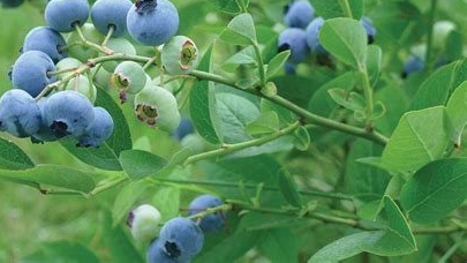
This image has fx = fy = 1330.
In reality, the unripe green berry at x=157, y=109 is 14mm wide.
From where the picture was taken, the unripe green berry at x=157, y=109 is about 379mm away.
